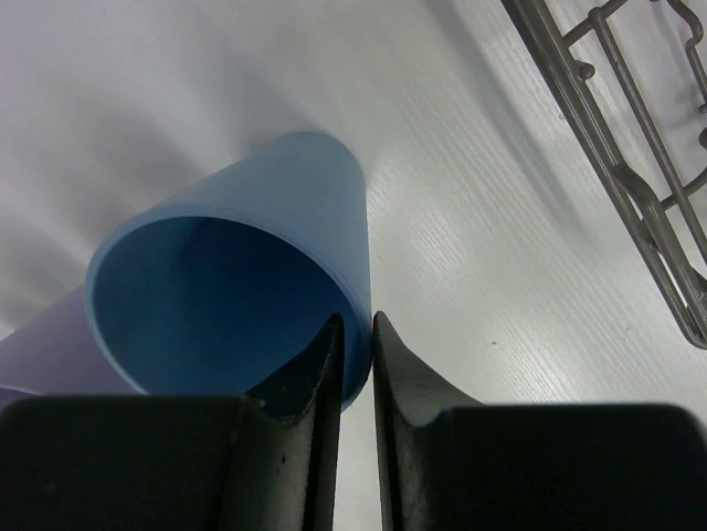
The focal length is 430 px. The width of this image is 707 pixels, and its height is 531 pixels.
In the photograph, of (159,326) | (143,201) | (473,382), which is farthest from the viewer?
(473,382)

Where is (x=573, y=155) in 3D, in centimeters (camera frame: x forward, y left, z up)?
(21.9, -10.9, 5.7)

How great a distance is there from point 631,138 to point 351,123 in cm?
13.9

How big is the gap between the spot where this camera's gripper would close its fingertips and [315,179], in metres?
0.054

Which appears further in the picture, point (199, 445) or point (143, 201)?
point (143, 201)

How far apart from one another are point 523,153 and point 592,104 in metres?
0.092

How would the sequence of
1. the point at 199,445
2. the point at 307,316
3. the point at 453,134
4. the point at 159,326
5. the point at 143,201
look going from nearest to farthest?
the point at 199,445 < the point at 159,326 < the point at 307,316 < the point at 453,134 < the point at 143,201

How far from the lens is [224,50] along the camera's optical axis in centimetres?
20.4

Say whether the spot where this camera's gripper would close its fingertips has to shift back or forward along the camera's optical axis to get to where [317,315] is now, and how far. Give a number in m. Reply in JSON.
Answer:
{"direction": "forward", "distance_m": 0.041}

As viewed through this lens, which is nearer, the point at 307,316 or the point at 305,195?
the point at 305,195

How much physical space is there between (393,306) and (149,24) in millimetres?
199

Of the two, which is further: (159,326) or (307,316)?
(307,316)

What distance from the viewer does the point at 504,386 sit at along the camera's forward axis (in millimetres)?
308

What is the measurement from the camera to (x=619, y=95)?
20.2cm

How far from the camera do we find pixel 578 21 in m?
0.187

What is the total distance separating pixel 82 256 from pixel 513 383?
0.988 feet

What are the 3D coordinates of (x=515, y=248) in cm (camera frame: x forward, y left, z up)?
(24.9, -9.0, 1.1)

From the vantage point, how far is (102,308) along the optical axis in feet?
0.431

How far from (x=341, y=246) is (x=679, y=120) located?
0.612 feet

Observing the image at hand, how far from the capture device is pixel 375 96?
0.210 m

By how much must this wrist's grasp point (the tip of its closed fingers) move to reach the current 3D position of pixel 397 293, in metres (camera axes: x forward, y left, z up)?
(0.122, -0.025, 0.002)

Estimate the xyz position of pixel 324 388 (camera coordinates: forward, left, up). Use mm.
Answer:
(87, 7, -24)

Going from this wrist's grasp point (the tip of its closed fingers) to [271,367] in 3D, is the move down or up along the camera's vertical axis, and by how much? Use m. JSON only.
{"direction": "down", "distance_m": 0.022}

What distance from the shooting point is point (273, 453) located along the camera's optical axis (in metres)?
0.048

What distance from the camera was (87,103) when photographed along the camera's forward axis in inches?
8.71

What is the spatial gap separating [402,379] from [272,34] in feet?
0.584

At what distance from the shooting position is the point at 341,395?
0.141 meters
